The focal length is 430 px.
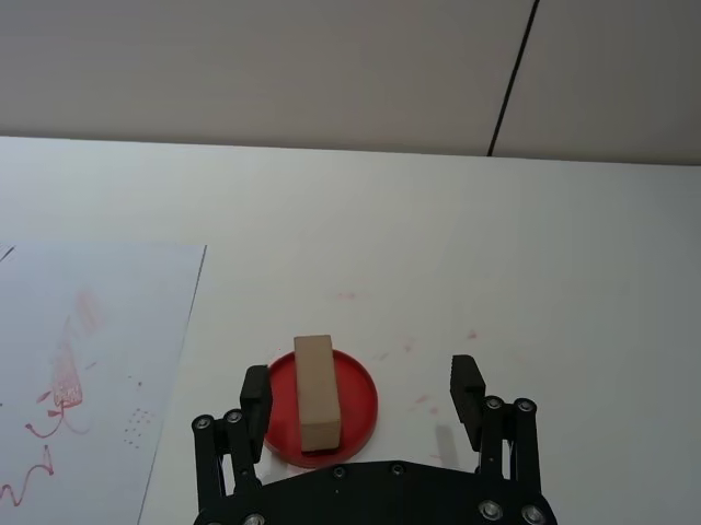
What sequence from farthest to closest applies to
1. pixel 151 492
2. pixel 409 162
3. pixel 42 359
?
1. pixel 409 162
2. pixel 42 359
3. pixel 151 492

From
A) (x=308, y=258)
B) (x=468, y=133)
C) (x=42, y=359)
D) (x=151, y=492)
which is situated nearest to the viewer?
(x=151, y=492)

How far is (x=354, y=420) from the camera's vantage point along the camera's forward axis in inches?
8.89

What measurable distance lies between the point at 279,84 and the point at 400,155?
12.9cm

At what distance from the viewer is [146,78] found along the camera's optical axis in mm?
381

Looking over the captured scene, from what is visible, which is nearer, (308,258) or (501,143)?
(308,258)

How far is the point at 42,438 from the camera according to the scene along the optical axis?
210mm

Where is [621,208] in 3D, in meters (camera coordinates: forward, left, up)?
(0.366, -0.231, 0.047)

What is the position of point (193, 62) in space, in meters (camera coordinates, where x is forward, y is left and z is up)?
(0.376, 0.140, 0.176)

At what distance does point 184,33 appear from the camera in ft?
1.183

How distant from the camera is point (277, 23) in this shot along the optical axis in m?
0.361

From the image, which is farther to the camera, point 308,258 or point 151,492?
point 308,258

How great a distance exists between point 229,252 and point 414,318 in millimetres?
133

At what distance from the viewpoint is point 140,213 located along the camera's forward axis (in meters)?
0.309

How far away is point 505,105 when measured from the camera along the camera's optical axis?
16.72 inches

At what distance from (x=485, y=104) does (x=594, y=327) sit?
240 mm

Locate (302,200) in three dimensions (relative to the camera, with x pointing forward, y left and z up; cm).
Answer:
(33.6, 3.9, 4.8)

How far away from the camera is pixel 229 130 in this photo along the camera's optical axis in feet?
1.369

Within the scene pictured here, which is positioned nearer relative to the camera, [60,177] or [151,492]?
[151,492]

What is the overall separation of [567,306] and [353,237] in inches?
6.19

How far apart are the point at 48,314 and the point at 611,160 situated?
1.743ft

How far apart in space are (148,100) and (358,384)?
32.8 cm

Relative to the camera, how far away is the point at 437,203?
13.62 inches
